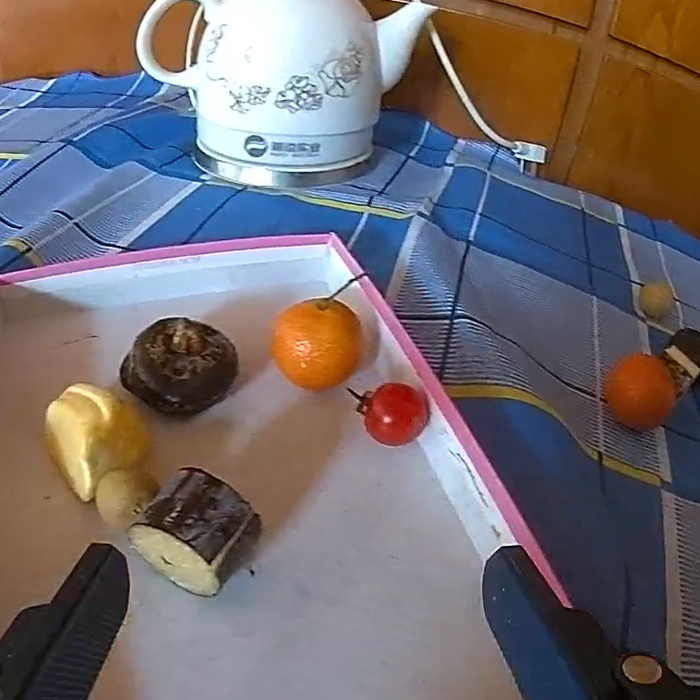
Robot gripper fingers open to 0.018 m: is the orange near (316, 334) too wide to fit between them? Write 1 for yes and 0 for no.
1
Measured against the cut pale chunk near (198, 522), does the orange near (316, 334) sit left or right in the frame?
right
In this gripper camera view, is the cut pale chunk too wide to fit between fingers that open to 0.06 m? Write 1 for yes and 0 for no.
0
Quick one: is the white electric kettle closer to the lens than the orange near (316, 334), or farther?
farther
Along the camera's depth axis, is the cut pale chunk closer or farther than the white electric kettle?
closer
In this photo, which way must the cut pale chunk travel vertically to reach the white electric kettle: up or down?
up
